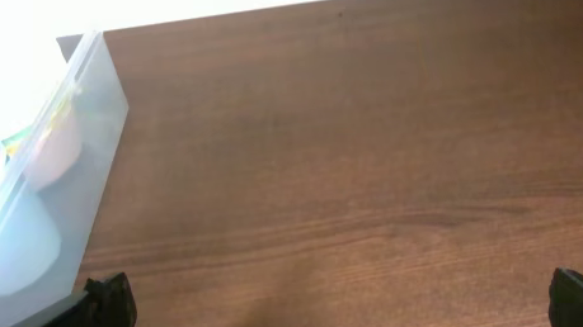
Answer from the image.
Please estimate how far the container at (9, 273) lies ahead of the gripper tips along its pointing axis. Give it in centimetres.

roughly 9.1 centimetres

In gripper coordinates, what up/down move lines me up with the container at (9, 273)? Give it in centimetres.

down 7.7 centimetres

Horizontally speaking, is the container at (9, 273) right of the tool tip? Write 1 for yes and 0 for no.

0

